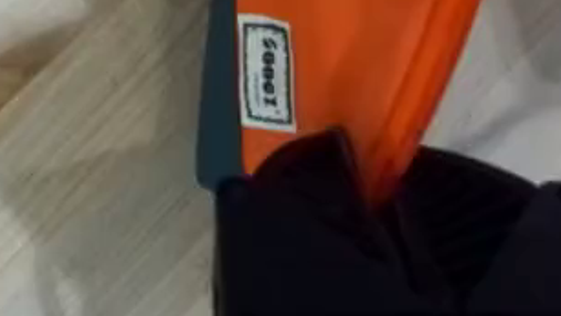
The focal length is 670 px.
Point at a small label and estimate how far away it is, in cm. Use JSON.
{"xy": [267, 50], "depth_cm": 20.3}
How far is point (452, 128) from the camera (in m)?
0.29
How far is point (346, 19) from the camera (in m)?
0.19
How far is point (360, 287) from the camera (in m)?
0.13
